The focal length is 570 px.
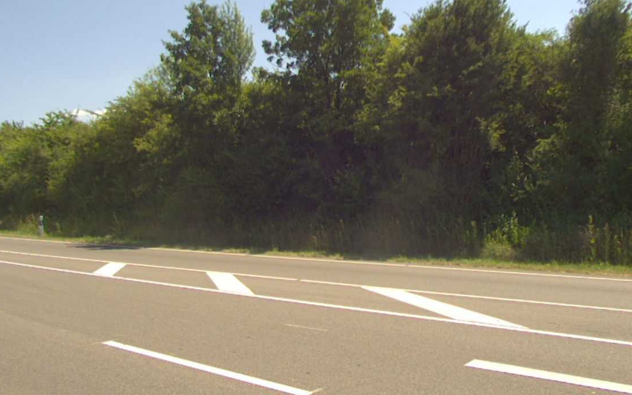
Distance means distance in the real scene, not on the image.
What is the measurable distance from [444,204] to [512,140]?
2970mm

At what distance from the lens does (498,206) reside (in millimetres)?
17356

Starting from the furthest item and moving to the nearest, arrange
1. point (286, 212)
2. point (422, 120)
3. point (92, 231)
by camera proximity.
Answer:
1. point (92, 231)
2. point (286, 212)
3. point (422, 120)

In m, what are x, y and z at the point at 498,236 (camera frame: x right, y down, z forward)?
(5.24, 1.08, 16.29)

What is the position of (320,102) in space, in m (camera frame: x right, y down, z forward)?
(0.16, -3.47, 21.62)

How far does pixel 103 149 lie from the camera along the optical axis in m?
33.8

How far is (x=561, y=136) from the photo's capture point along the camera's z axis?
1705cm

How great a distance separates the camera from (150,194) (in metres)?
28.5

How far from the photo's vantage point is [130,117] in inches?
1183

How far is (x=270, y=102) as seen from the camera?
77.1ft

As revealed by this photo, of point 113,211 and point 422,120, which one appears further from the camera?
point 113,211

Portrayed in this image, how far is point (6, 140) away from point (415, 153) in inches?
1768

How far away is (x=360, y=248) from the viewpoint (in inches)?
709

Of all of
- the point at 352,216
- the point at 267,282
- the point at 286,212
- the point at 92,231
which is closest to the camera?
the point at 267,282

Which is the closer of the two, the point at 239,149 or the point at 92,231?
the point at 239,149

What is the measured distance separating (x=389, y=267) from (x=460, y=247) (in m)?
3.56

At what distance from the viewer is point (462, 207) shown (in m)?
17.9

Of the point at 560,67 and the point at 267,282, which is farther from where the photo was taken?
the point at 560,67

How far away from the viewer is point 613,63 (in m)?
15.8

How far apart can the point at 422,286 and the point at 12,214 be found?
123ft

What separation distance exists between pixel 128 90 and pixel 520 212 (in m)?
23.7

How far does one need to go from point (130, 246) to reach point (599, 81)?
17471 millimetres

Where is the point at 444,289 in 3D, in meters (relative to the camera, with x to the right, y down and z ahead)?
(2.23, 1.55, 9.83)
